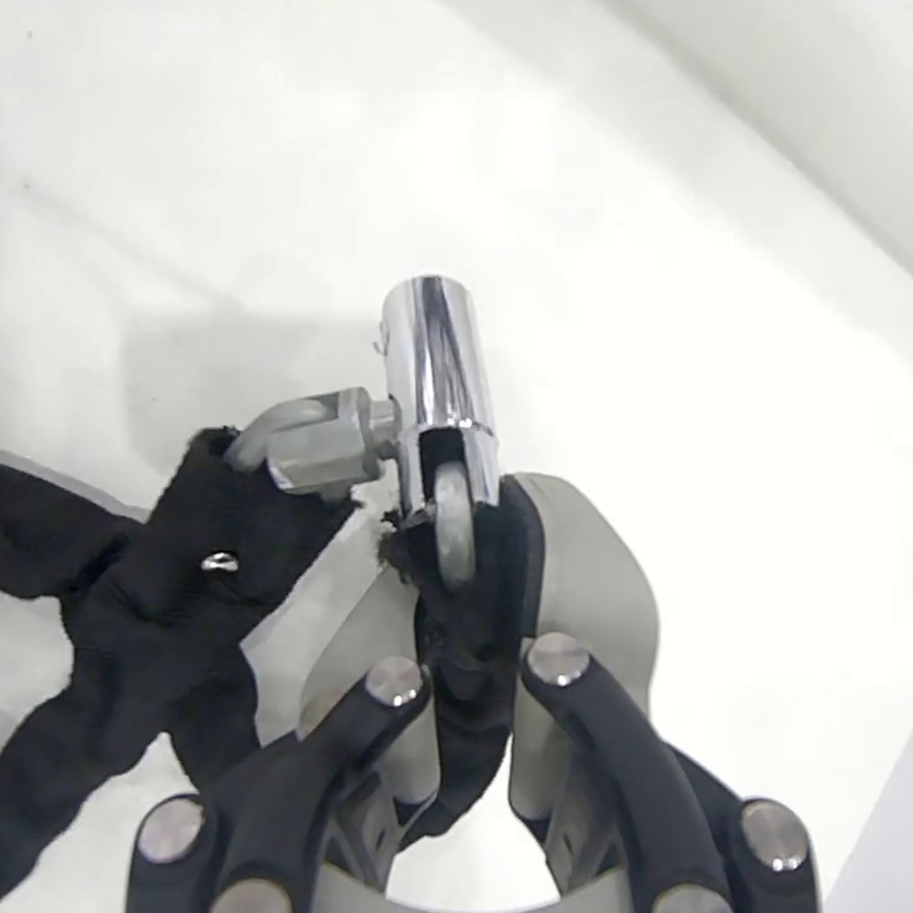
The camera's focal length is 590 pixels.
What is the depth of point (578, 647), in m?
0.087
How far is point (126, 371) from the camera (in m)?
0.143
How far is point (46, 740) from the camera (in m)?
0.137
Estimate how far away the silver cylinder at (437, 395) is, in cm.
10.5
